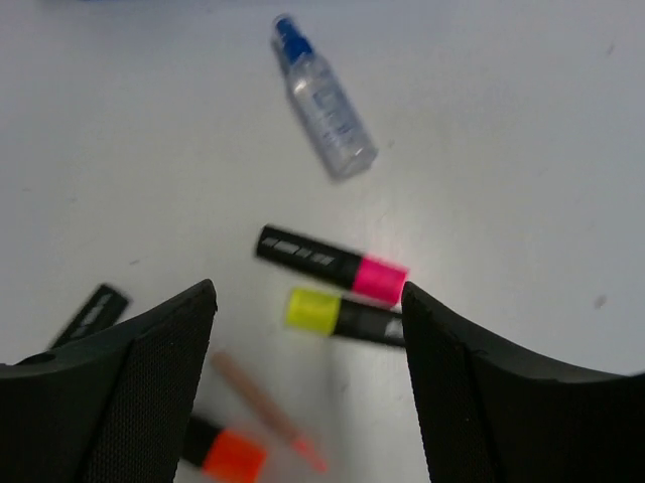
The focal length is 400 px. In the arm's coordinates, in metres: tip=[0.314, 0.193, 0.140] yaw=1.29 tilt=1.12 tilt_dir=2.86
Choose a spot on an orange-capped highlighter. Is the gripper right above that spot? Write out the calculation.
Orange-capped highlighter: at (225, 455)
Going straight down, the gripper lands at: (312, 312)
Gap right in the picture ≈ -0.054 m
Gap up in the picture ≈ -0.088 m
Picture right, in the arm's axes = (cos(yaw), sin(yaw)) = (cos(1.29), sin(1.29)) = (0.277, 0.961)
Picture up, in the arm's axes = (-sin(yaw), cos(yaw)) = (-0.961, 0.277)
Move = gap right × picture right + gap up × picture up = -0.054 × (0.277, 0.961) + (-0.088) × (-0.961, 0.277) = (0.070, -0.076) m
Target = tip + move = (0.314, 0.193) + (0.070, -0.076) = (0.384, 0.117) m
Length of the move = √(0.070² + (-0.076)²) = 0.103 m
Lined up (within 0.02 m)? 0.103 ≥ 0.02, so no
